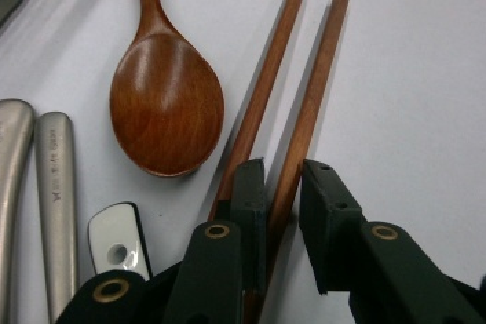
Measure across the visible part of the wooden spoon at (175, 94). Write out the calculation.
Actual span ≈ 4.5 cm
Edge pixels: (115, 72), (222, 112)
Apparent span = √((222 − 115)² + (112 − 72)²) = 114 px
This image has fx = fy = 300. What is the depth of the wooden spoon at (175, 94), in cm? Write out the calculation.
Depth = focal length × actual span ÷ apparent span = 300 × 4.5 ÷ 114 = 11.8 cm
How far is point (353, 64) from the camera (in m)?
0.141
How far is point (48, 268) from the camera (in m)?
0.096
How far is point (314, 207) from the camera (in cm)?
8.2
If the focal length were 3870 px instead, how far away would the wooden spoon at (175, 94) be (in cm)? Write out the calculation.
Depth = focal length × actual span ÷ apparent span = 3870 × 4.5 ÷ 114 = 152.8 cm
